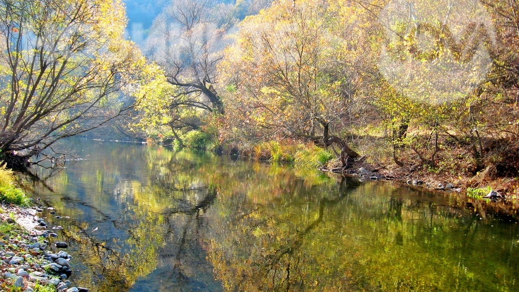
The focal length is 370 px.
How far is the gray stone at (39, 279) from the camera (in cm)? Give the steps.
Opposite edges: (28, 278), (48, 280)
Real size ≈ 25.4 cm
Apparent size = sqrt((48 - 28)^2 + (280 - 278)^2) = 20 px
Distance = focal length * real size / apparent size = 370 * 25.4 / 20 = 469.9 cm
